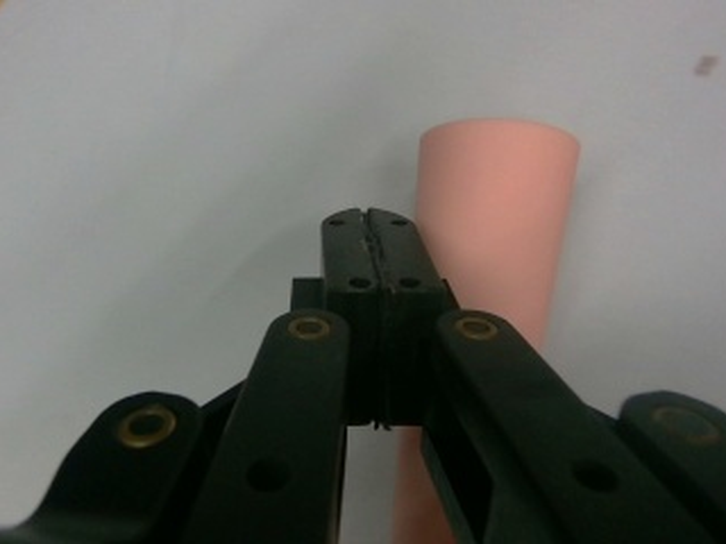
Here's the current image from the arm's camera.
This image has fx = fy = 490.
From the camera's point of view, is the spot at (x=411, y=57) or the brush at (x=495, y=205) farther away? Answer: the spot at (x=411, y=57)
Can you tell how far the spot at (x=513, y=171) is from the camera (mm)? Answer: Estimated at 88 mm.
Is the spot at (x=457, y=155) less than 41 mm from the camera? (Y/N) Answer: N.
